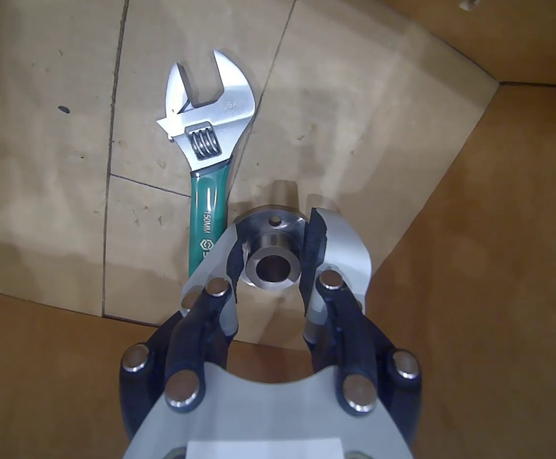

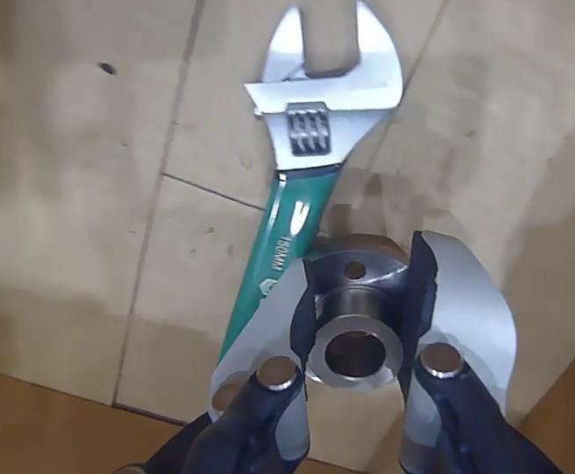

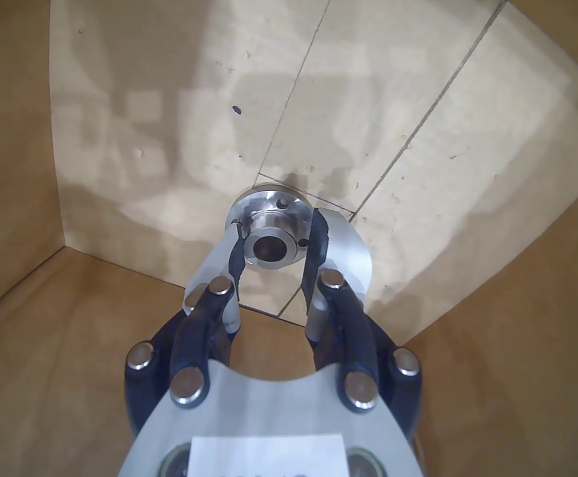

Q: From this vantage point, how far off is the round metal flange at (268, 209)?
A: 12.5 cm.
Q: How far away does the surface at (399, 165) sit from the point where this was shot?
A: 11.9 cm.
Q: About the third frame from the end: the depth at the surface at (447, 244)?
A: 12.3 cm.
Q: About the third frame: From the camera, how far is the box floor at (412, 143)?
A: 11.3 cm.
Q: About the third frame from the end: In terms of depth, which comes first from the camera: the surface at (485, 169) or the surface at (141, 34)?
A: The surface at (141, 34).
